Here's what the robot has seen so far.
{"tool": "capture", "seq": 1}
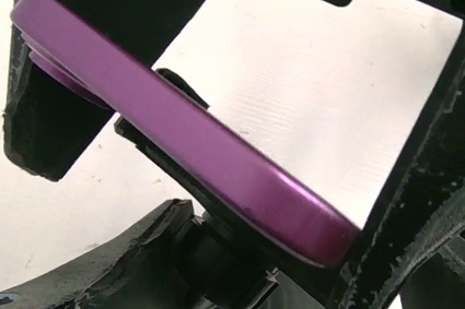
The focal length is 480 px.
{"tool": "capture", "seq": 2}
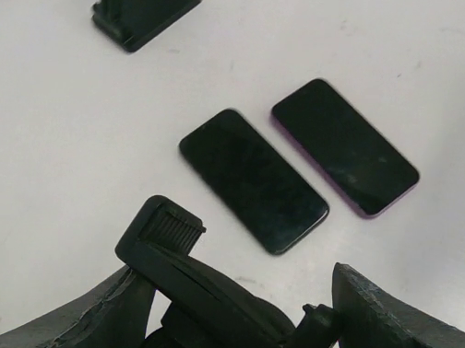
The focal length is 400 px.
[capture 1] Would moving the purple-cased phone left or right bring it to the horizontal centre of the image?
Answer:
right
